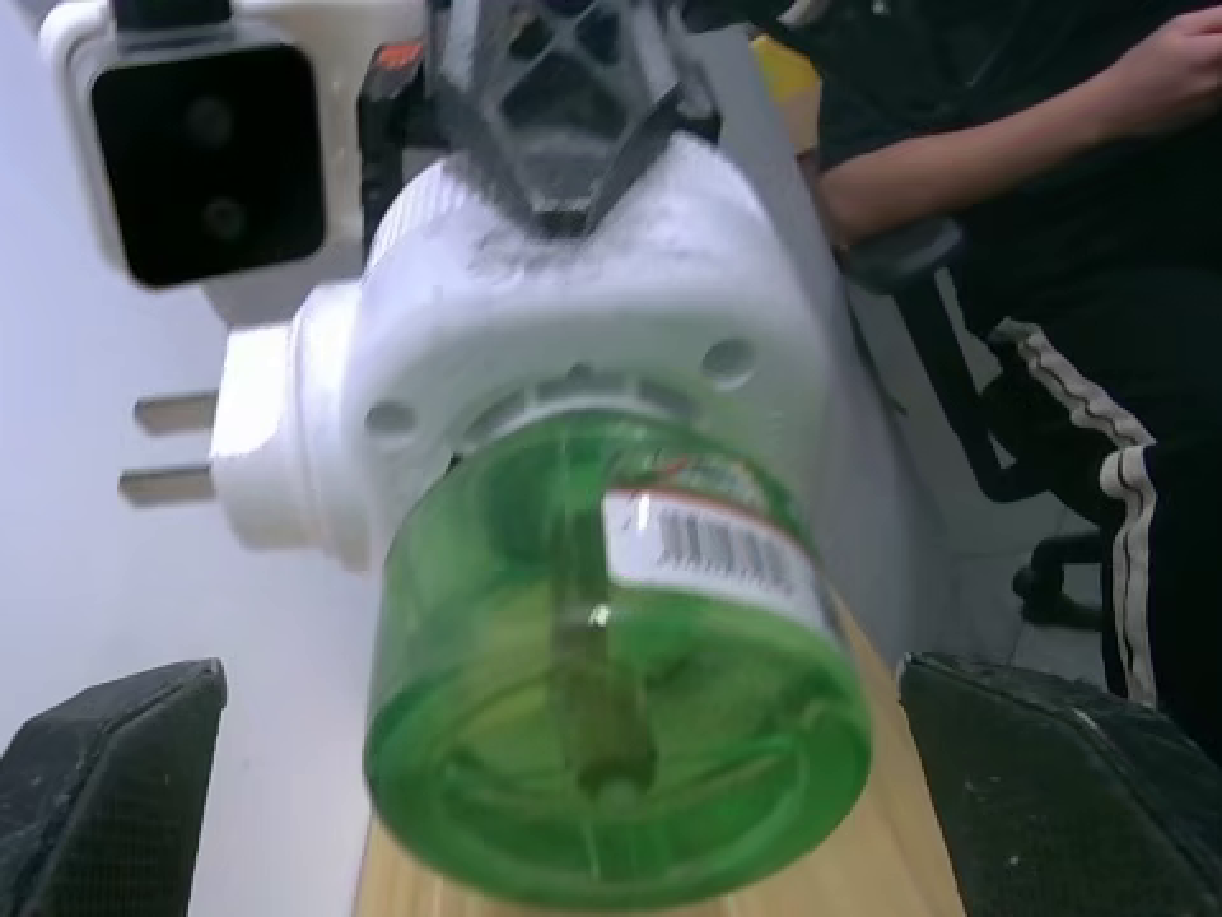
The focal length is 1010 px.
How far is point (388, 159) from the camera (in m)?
0.173
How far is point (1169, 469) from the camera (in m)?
0.930
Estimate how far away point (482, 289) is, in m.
0.103
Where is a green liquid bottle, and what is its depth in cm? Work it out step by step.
Position in the image: (706, 739)
Opposite edges: (600, 907), (653, 418)
Span in the image = √((653 − 600)² + (907 − 418)²) = 492 px
True span ≈ 4.8 cm
Distance from the camera = focal length × true span / span in the image = 1010 × 4.8 / 492 = 9.9 cm
